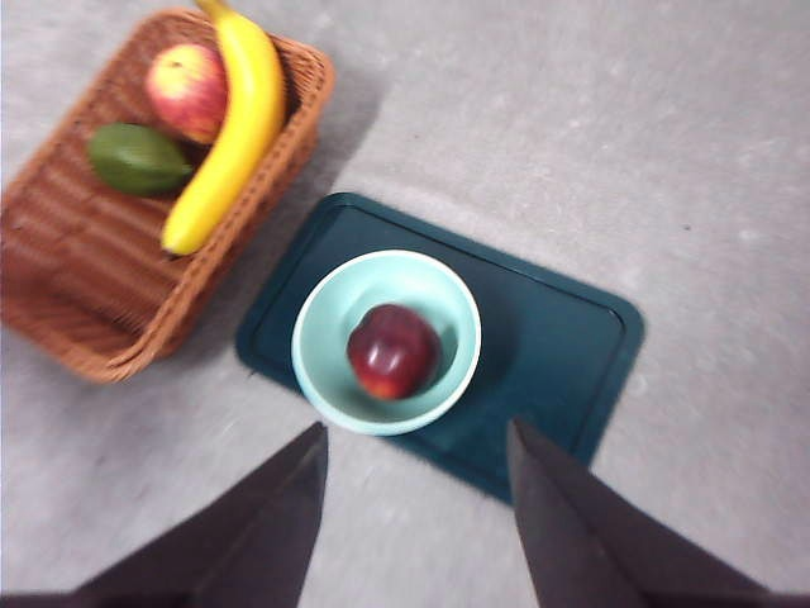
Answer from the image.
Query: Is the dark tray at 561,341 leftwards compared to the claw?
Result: no
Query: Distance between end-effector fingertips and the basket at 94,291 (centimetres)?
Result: About 42.4 cm.
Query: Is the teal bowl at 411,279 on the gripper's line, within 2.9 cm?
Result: no
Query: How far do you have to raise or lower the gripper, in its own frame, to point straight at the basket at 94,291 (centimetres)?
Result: The gripper's vertical error to the basket at 94,291, expressed in its own frame, is 8.6 cm down.
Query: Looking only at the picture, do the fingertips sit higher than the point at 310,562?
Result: Yes.
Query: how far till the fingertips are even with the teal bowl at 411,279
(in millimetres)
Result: 273 mm or so.
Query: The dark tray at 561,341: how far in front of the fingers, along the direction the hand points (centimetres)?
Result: The dark tray at 561,341: 25.9 cm.
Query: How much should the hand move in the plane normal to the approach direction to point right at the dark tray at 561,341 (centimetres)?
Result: To center the dark tray at 561,341 on the tool axis, the gripper moves 10.2 cm to the right and 9.8 cm down.
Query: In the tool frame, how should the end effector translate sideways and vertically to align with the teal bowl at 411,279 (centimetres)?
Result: It's 0.3 cm to the left and 5.7 cm down.
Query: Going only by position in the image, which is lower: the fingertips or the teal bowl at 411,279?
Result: The fingertips are lower in the image.
